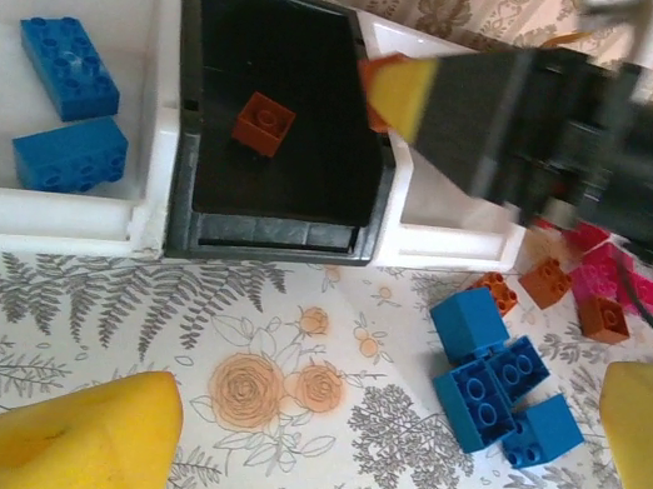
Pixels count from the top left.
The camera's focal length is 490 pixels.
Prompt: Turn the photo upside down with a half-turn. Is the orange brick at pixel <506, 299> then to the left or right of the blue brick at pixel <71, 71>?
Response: left

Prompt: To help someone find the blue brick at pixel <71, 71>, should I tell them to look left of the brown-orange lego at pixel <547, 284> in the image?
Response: yes

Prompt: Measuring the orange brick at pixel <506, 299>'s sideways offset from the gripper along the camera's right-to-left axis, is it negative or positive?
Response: negative

